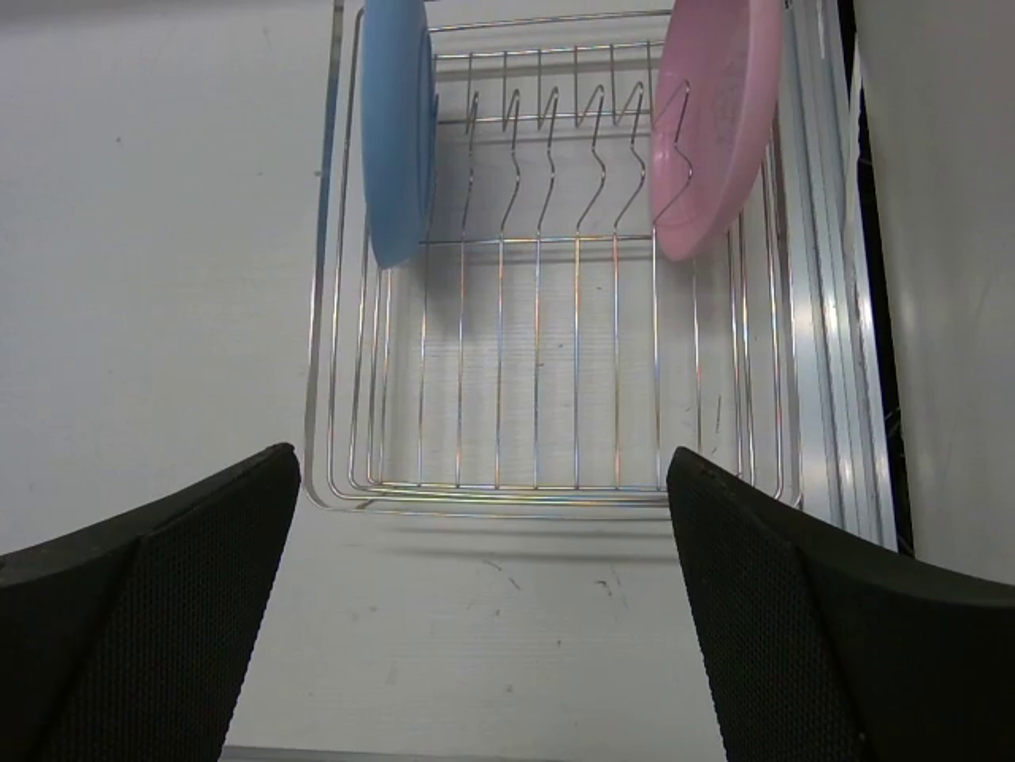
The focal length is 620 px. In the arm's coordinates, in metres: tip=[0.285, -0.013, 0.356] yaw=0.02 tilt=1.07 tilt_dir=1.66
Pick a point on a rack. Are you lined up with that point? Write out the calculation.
Rack: at (540, 478)
Where the gripper would land if lowered vertically: (558, 489)
Offset right in the image ≈ -0.014 m
Offset up in the image ≈ 0.009 m
Image right, in the arm's axes = (cos(yaw), sin(yaw)) = (cos(0.02), sin(0.02)) = (1.000, 0.020)
Image up, in the arm's axes = (-sin(yaw), cos(yaw)) = (-0.020, 1.000)
Move = offset right · image right + offset up · image up = -0.014 · (1.000, 0.020) + 0.009 · (-0.020, 1.000) = (-0.014, 0.009) m
Goal = tip + move = (0.285, -0.013) + (-0.014, 0.009) = (0.271, -0.004) m
Distance to move = √((-0.014)² + 0.009²) = 0.017 m
Lined up (within 0.02 m)? 0.017 < 0.02, so yes
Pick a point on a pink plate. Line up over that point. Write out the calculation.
Pink plate: at (714, 119)
Where the gripper would land if lowered vertically: (558, 489)
Offset right in the image ≈ 0.112 m
Offset up in the image ≈ 0.237 m
Image right, in the arm's axes = (cos(yaw), sin(yaw)) = (cos(0.02), sin(0.02)) = (1.000, 0.020)
Image up, in the arm's axes = (-sin(yaw), cos(yaw)) = (-0.020, 1.000)
Move = offset right · image right + offset up · image up = 0.112 · (1.000, 0.020) + 0.237 · (-0.020, 1.000) = (0.107, 0.239) m
Goal = tip + move = (0.285, -0.013) + (0.107, 0.239) = (0.392, 0.226) m
Distance to move = √(0.107² + 0.239²) = 0.262 m
Lined up already (within 0.02 m)? 0.262 ≥ 0.02, so no
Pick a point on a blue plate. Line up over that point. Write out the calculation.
Blue plate: at (398, 129)
Where the gripper would land if lowered vertically: (558, 489)
Offset right in the image ≈ -0.078 m
Offset up in the image ≈ 0.198 m
Image right, in the arm's axes = (cos(yaw), sin(yaw)) = (cos(0.02), sin(0.02)) = (1.000, 0.020)
Image up, in the arm's axes = (-sin(yaw), cos(yaw)) = (-0.020, 1.000)
Move = offset right · image right + offset up · image up = -0.078 · (1.000, 0.020) + 0.198 · (-0.020, 1.000) = (-0.082, 0.196) m
Goal = tip + move = (0.285, -0.013) + (-0.082, 0.196) = (0.203, 0.183) m
Distance to move = √((-0.082)² + 0.196²) = 0.212 m
Lined up already (within 0.02 m)? 0.212 ≥ 0.02, so no
